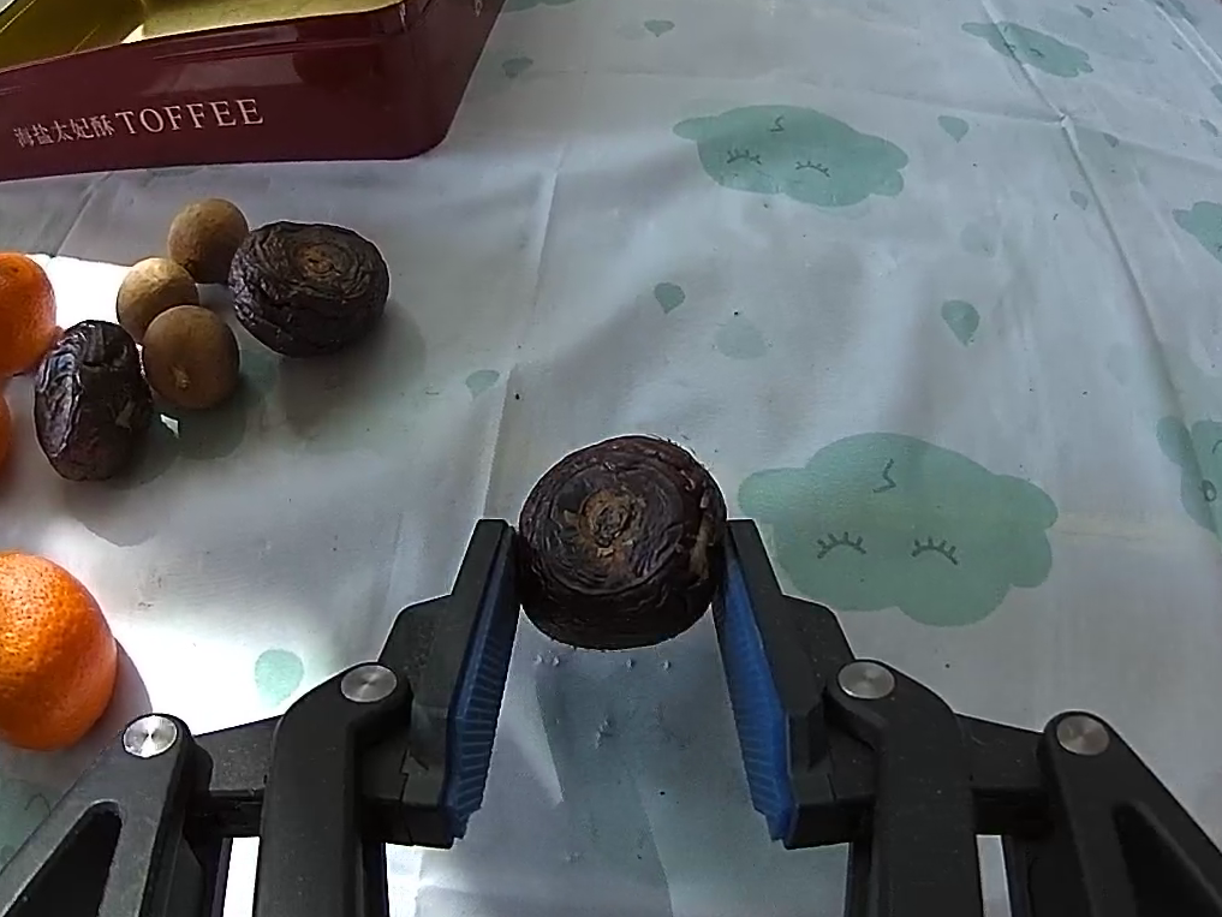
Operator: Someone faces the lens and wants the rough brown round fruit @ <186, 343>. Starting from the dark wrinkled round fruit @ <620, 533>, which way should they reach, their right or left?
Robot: right
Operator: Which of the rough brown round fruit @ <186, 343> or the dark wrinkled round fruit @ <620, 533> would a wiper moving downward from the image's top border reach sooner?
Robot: the rough brown round fruit
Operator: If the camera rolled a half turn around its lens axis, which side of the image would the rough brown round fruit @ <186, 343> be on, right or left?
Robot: right
